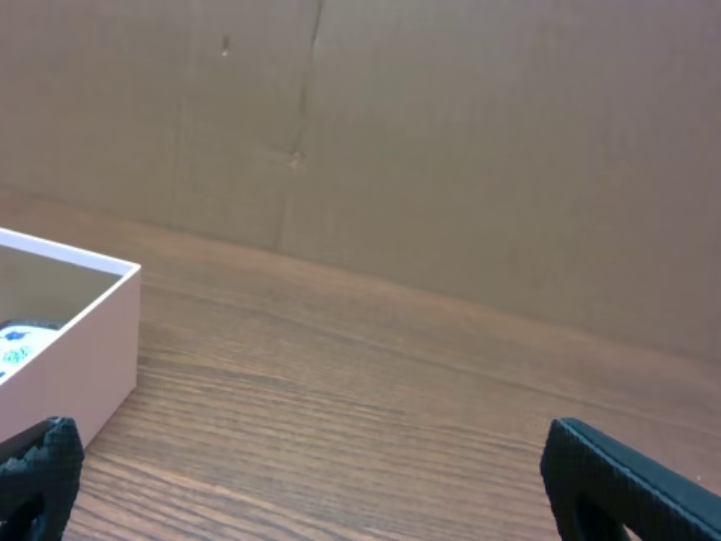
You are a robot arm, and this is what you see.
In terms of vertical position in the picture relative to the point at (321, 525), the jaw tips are further up.
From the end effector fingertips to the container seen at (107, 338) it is 25.3 cm.
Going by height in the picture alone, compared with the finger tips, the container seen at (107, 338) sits higher.
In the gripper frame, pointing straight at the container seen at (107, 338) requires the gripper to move down.
